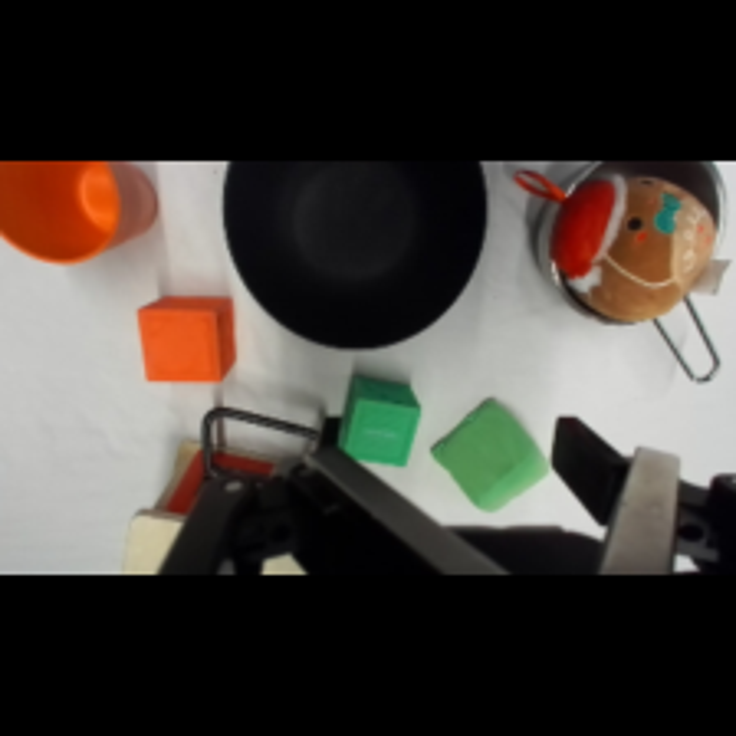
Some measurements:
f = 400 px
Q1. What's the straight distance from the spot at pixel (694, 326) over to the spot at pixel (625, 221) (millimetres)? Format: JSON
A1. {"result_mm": 177}

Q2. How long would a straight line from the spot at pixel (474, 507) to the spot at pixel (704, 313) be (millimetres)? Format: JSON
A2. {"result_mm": 282}

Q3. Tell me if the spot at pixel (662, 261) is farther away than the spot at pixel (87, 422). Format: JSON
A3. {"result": false}

